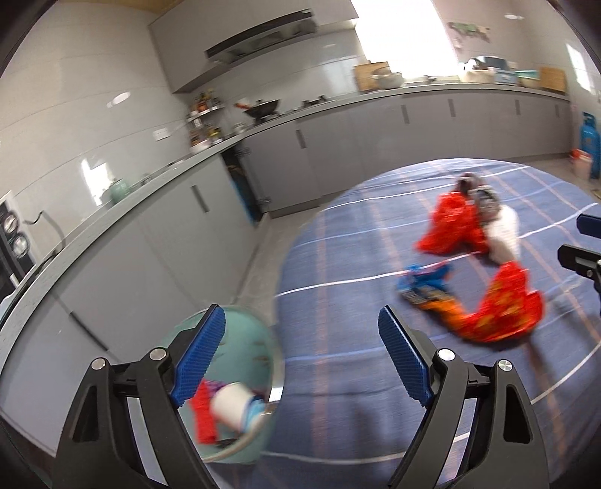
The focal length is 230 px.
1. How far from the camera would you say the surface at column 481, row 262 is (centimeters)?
The depth is 20.3 centimeters.
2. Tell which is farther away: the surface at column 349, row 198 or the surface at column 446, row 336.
My answer is the surface at column 349, row 198.
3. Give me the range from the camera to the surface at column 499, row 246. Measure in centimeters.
Maybe 18.1 centimeters.
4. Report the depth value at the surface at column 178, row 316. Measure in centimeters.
75.3 centimeters, roughly.
